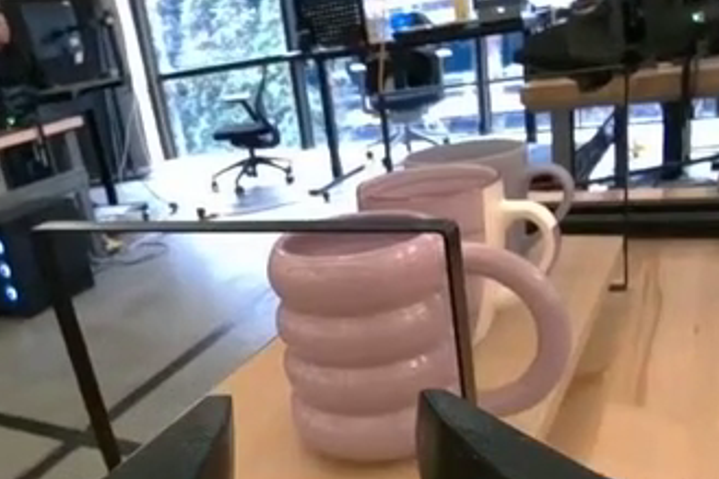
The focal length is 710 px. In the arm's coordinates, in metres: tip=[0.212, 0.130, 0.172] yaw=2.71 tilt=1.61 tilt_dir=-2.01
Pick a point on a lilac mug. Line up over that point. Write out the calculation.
Lilac mug: pixel (392, 337)
Spot straight below the gripper: below the picture
Error right in the picture ≈ 0.038 m
Error up in the picture ≈ 0.189 m
Picture right, in the arm's axes = (cos(yaw), sin(yaw)) = (cos(2.71), sin(2.71)) = (-0.908, 0.418)
Picture up, in the arm's axes = (-sin(yaw), cos(yaw)) = (-0.418, -0.908)
Move = error right * picture right + error up * picture up = 0.038 * (-0.908, 0.418) + 0.189 * (-0.418, -0.908) = (-0.114, -0.156) m
Goal = tip + move = (0.212, 0.130) + (-0.114, -0.156) = (0.098, -0.026) m
Distance to move = sqrt((-0.114)^2 + (-0.156)^2) = 0.193 m
Already lined up (within 0.02 m)? 0.193 >= 0.02, so no
